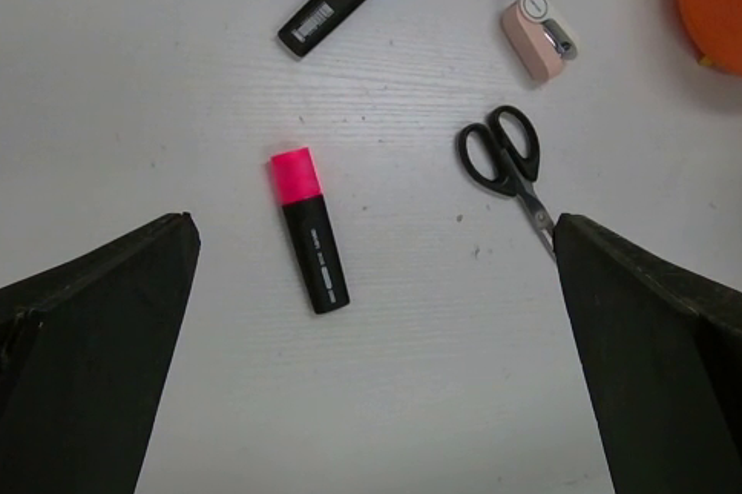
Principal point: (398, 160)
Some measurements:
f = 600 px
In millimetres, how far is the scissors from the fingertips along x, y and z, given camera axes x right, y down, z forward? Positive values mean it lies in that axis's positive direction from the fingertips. [91, -9, 292]
